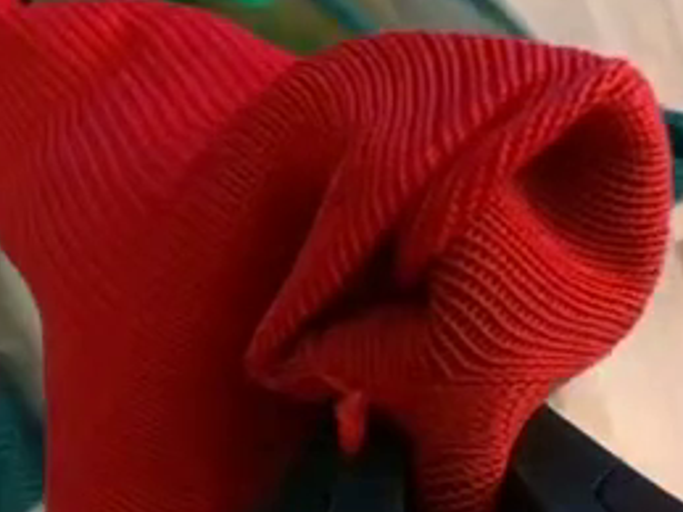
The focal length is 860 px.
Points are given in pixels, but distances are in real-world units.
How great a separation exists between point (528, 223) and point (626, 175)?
0.037ft

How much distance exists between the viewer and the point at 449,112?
0.276 feet

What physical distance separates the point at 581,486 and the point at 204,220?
5.5cm

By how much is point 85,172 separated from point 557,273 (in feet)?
0.212

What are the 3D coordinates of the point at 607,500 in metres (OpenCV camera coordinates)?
(0.021, 0.019, 0.068)

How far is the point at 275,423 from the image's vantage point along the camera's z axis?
101 millimetres

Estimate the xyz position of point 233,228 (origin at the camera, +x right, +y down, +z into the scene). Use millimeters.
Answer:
(-13, -3, 102)

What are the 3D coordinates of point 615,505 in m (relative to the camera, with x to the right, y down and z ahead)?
(0.022, 0.020, 0.067)

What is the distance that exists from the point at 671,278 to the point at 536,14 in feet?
0.367

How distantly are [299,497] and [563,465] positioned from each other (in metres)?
0.023

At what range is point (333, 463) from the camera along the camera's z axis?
75 mm

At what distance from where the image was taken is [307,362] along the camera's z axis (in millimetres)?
90

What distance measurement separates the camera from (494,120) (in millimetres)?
83

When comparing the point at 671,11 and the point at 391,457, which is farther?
the point at 671,11

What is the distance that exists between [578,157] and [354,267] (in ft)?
0.082

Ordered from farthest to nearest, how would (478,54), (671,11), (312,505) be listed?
(671,11), (478,54), (312,505)

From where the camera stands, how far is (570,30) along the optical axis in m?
0.326

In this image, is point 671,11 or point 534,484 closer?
point 534,484

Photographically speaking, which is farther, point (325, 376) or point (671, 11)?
point (671, 11)

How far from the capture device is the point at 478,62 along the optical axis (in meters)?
0.087

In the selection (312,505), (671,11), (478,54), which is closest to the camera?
(312,505)

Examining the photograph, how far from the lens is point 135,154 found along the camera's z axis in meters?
0.112

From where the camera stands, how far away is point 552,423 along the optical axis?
0.084 meters
